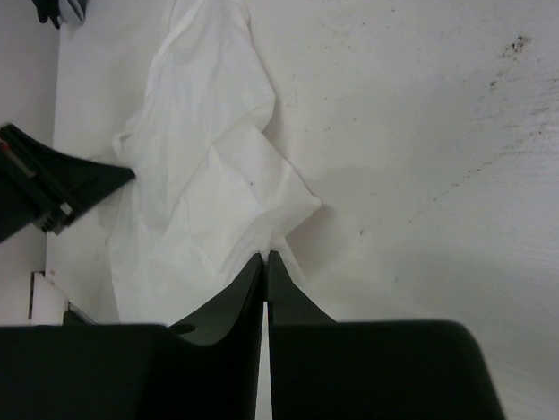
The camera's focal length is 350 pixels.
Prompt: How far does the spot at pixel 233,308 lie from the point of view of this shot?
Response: 88 mm.

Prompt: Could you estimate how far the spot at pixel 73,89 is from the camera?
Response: 572 mm.

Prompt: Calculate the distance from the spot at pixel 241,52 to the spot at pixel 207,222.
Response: 140 mm.

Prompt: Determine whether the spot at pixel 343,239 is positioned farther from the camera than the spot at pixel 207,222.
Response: No.

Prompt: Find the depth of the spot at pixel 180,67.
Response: 345 mm.

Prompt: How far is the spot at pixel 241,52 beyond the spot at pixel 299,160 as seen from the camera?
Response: 41 mm.

